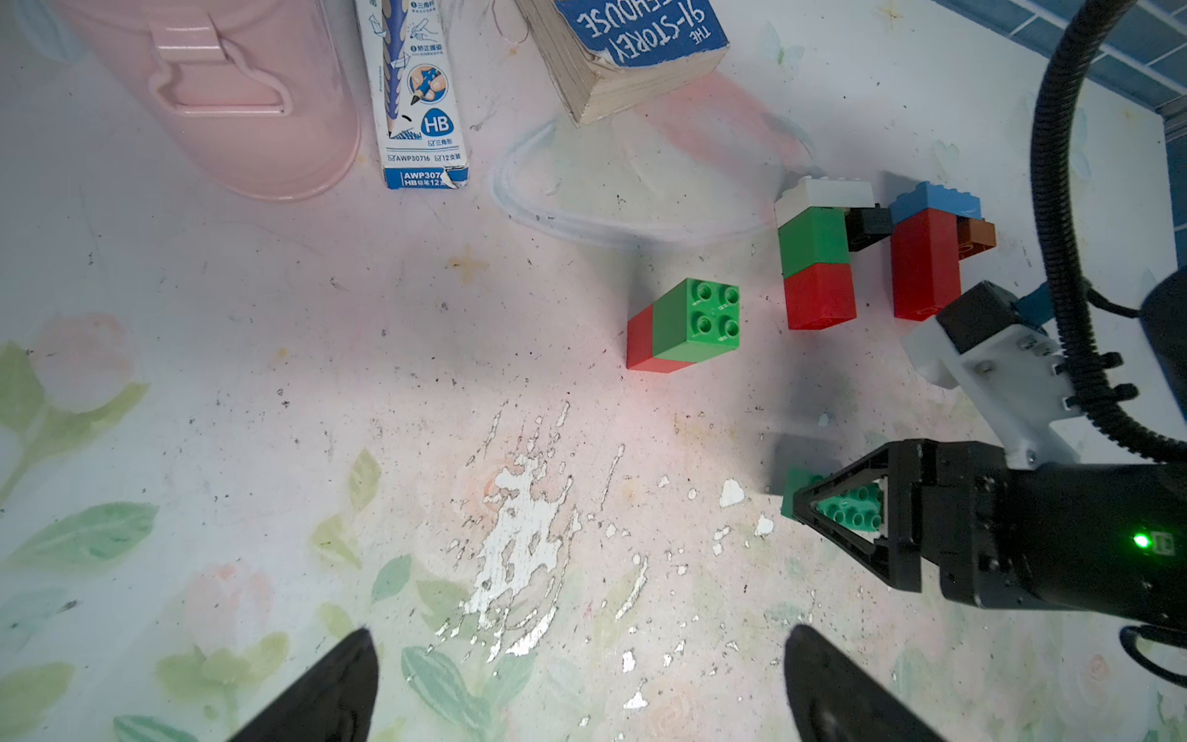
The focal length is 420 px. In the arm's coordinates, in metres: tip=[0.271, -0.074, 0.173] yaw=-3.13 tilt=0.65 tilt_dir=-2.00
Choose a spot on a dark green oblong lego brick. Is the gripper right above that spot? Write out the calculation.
Dark green oblong lego brick: at (813, 240)
Going straight down, the gripper lands at: (496, 518)
Gap right in the picture ≈ 0.218 m
Gap up in the picture ≈ 0.177 m
Picture right, in the arm's axes = (cos(yaw), sin(yaw)) = (cos(-3.13), sin(-3.13)) = (-1.000, -0.012)
Picture up, in the arm's axes = (-sin(yaw), cos(yaw)) = (0.012, -1.000)
Move = gap right · picture right + gap up · picture up = 0.218 · (-1.000, -0.012) + 0.177 · (0.012, -1.000) = (-0.216, -0.180) m
Target = tip + move = (0.271, -0.074) + (-0.216, -0.180) = (0.055, -0.254) m
Distance to move = √((-0.216)² + (-0.180)²) = 0.281 m
Lined up (within 0.02 m)? 0.281 ≥ 0.02, so no
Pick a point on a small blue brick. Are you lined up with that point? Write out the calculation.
Small blue brick: at (929, 196)
Going straight down, the gripper lands at: (496, 518)
Gap right in the picture ≈ 0.336 m
Gap up in the picture ≈ 0.227 m
Picture right, in the arm's axes = (cos(yaw), sin(yaw)) = (cos(-3.13), sin(-3.13)) = (-1.000, -0.012)
Picture up, in the arm's axes = (-sin(yaw), cos(yaw)) = (0.012, -1.000)
Move = gap right · picture right + gap up · picture up = 0.336 · (-1.000, -0.012) + 0.227 · (0.012, -1.000) = (-0.333, -0.231) m
Target = tip + move = (0.271, -0.074) + (-0.333, -0.231) = (-0.062, -0.305) m
Distance to move = √((-0.333)² + (-0.231)²) = 0.405 m
Lined up (within 0.02 m)? 0.405 ≥ 0.02, so no
